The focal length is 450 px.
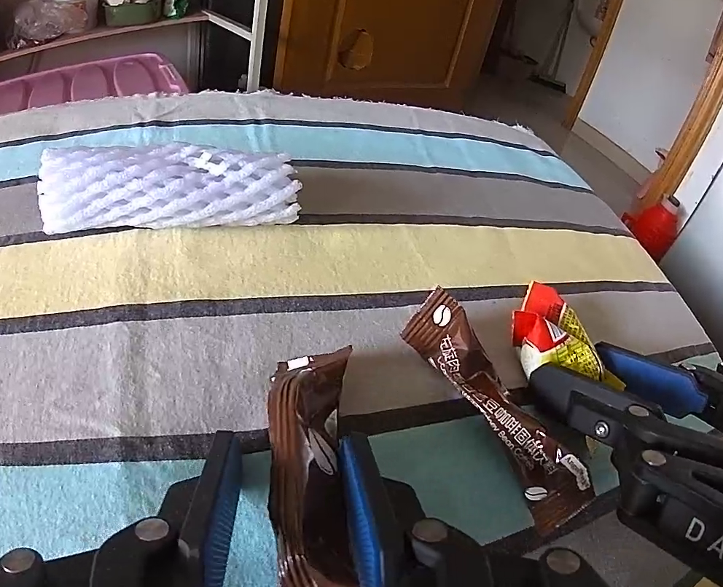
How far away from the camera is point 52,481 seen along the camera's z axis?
95 mm

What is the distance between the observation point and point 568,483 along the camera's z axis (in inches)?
4.70

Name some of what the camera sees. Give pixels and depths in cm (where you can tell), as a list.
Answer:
- white foam net (168, 188)
- pink lid (59, 86): 67.2 cm
- striped tablecloth (8, 330): 12.3 cm
- brown wrapper (310, 475): 10.4 cm

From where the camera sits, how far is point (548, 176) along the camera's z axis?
1.036ft

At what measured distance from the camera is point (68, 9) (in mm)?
691

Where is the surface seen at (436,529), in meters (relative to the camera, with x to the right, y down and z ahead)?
(0.016, 0.044, 0.076)

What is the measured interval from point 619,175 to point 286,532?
2471 mm

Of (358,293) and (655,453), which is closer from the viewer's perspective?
(655,453)

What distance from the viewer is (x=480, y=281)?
0.203 meters

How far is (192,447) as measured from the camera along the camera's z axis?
0.117 metres

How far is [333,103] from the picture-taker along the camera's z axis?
30.6 cm

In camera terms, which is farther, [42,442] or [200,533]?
[42,442]

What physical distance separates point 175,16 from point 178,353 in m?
1.102

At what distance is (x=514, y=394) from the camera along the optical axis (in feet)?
0.529

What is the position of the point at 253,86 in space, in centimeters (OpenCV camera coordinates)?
(-22.1, -46.3, 89.5)

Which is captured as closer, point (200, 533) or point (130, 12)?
point (200, 533)

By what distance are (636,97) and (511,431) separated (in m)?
2.518

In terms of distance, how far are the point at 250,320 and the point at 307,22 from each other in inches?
41.47
